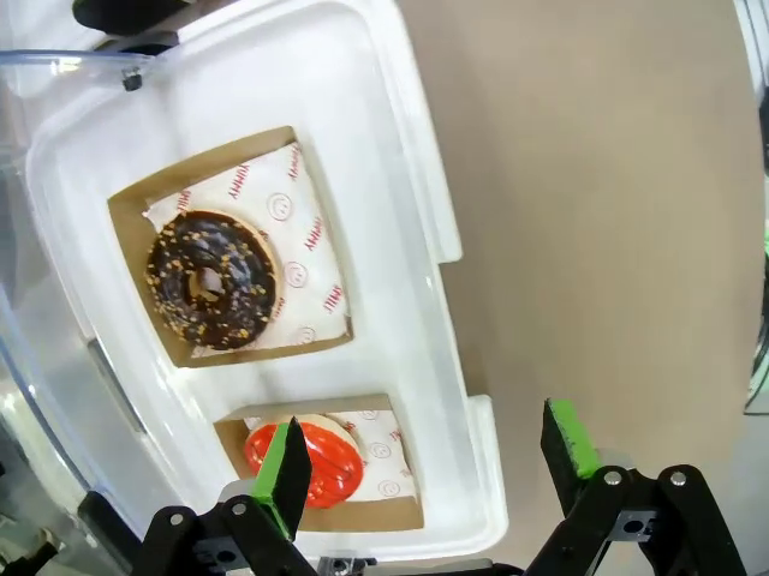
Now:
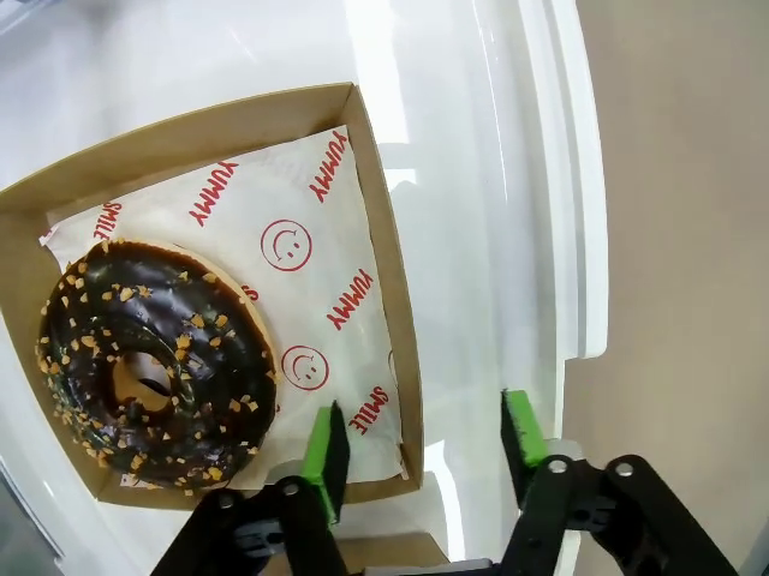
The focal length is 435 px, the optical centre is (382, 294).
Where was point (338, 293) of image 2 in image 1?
[308, 231]
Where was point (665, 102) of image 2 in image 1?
[517, 91]
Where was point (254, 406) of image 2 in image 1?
[263, 291]
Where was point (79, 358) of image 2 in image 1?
[171, 273]
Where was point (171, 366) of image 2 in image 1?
[220, 272]
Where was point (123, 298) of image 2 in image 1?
[194, 238]
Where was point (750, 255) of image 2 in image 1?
[622, 194]
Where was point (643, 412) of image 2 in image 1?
[536, 313]
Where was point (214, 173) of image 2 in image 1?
[238, 171]
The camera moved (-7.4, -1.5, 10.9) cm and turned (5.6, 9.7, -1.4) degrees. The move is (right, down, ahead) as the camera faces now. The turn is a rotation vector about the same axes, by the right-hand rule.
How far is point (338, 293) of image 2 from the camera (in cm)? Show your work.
In image 1: (308, 231)
Lens distortion: small
Without the rotation = (308, 231) rotated by (-5.6, -9.7, 1.4) degrees = (231, 269)
Shift in x = 231 − 338 = -107 px
Pixels from centre = 231 − 382 = -151 px
Depth = (focal length × move right − pixels from centre × move ahead) / shift = (435 × (-7.4) − (-151) × 10.9) / (-107) = (-3219 − (-1645.9)) / (-107) = -1573.1 / (-107) = 14.7 cm
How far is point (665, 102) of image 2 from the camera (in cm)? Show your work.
In image 1: (517, 91)
Lens distortion: too large to triangulate
Depth by eye ≈ 13.8 cm
